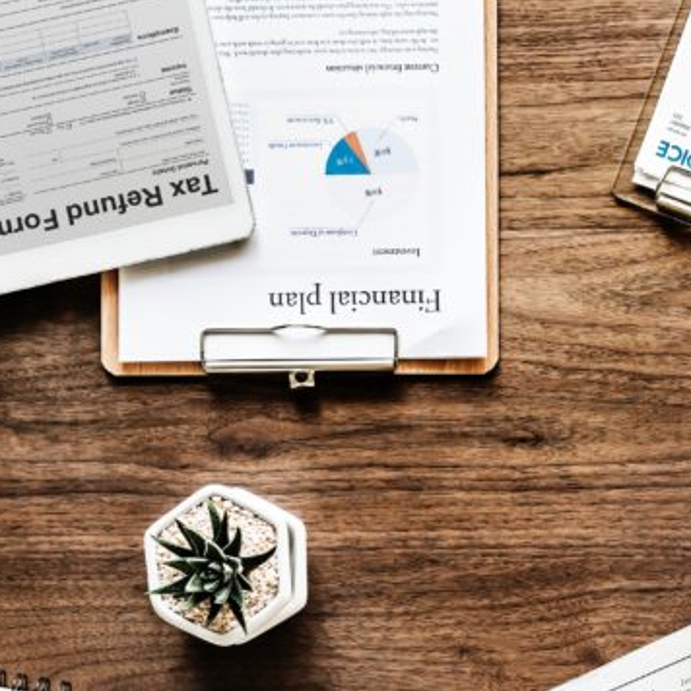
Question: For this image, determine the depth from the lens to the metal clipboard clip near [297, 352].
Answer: ~1171 millimeters

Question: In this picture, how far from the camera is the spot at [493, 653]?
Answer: ~1182 millimeters

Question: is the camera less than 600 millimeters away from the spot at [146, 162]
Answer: no

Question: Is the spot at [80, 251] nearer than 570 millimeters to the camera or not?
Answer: no

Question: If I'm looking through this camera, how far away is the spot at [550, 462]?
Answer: ~1179 millimeters

